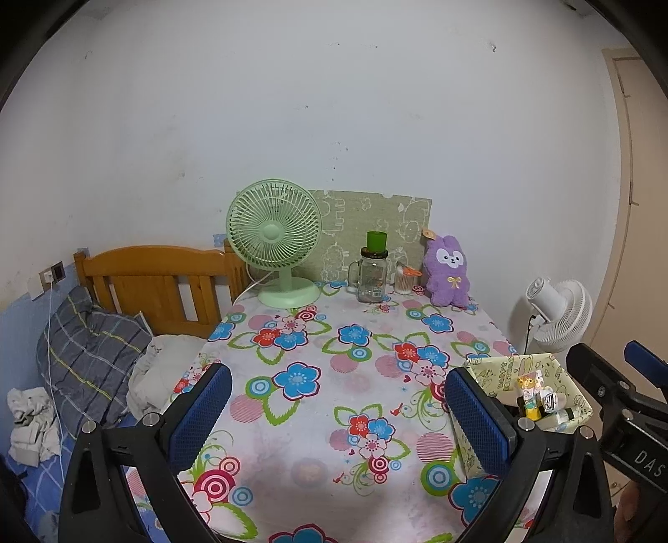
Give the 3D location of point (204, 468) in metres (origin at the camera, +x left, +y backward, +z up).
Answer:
(0.174, -0.246, -0.233)

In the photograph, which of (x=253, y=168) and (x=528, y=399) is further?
(x=253, y=168)

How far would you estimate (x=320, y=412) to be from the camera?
1.190 feet

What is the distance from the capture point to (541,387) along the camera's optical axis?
266mm

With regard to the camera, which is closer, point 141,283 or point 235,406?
point 235,406

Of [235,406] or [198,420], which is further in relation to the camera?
[235,406]

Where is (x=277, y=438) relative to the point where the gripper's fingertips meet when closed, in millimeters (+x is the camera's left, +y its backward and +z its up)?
(84, -181, -171)

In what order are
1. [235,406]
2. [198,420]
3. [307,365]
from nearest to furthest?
[198,420], [235,406], [307,365]

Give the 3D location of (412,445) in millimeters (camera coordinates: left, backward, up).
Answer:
(-106, -305, -215)

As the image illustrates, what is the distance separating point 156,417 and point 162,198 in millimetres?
892

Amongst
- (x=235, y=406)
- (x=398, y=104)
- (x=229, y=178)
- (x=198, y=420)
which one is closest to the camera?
(x=198, y=420)

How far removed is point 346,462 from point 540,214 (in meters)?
0.985

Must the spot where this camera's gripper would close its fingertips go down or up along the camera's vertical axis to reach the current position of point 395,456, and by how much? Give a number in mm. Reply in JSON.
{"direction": "down", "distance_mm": 187}

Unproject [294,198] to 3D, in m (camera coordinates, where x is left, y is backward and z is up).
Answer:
(0.087, -0.504, 0.194)

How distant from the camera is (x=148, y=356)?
631mm

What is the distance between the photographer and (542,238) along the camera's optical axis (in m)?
0.730

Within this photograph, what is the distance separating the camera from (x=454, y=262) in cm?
67.9

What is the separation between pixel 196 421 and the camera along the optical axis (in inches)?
2.94

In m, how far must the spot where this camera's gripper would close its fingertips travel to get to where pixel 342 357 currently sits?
0.364

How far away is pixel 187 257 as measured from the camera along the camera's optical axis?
0.742 metres

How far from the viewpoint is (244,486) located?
23.6 cm

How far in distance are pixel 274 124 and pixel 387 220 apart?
444 mm

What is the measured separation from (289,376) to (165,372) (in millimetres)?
331

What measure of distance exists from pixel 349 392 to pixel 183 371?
39.5 centimetres

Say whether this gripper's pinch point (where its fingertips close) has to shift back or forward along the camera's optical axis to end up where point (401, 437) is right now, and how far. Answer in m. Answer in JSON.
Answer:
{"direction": "forward", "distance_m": 0.188}

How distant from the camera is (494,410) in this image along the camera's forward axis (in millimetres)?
71

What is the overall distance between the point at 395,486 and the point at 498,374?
0.228 m
